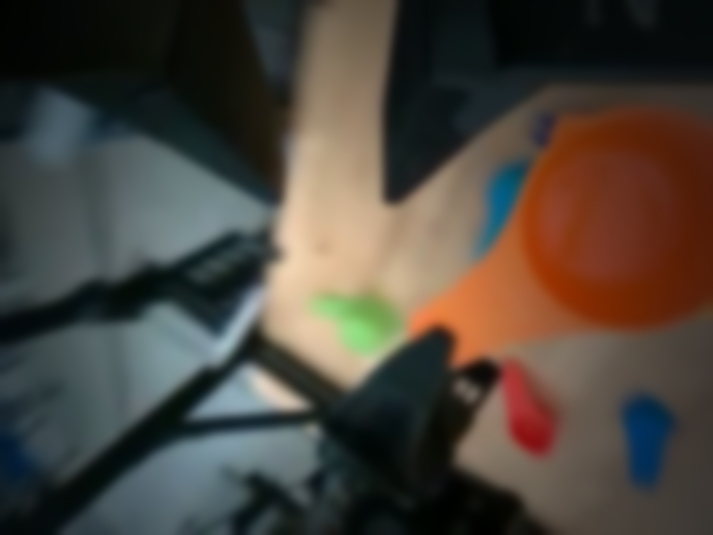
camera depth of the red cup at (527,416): 61 cm.
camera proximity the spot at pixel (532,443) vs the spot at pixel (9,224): The spot at pixel (532,443).
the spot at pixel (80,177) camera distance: 262 cm.
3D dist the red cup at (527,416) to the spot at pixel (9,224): 386 cm.
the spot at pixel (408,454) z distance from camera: 22 cm.
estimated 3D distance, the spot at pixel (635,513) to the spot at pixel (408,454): 58 cm.
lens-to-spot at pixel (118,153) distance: 234 cm.
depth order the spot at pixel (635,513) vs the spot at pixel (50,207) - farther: The spot at pixel (50,207).
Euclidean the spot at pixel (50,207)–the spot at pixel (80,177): 52 cm.
